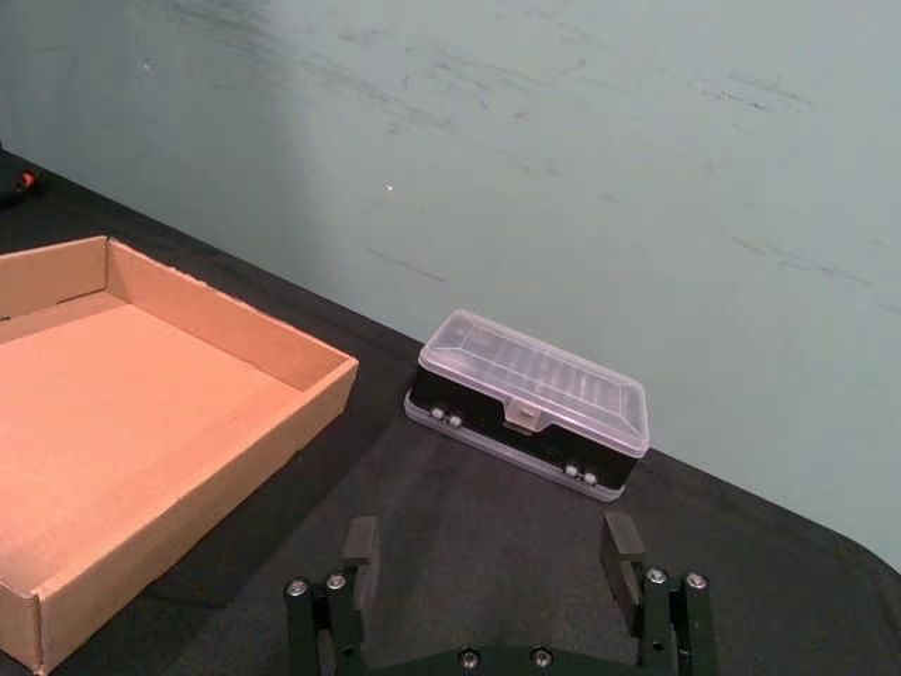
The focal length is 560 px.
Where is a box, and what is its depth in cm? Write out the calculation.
Pixel: (517, 397)
Edge pixels: (419, 356), (644, 452)
Span in the image = sqrt((644 - 419)^2 + (452 - 356)^2) = 245 px
Physical span ≈ 15.5 cm
Distance = focal length * physical span / span in the image = 560 * 15.5 / 245 = 35.4 cm
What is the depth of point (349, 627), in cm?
12.3
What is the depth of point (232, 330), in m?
0.367
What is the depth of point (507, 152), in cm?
65.6
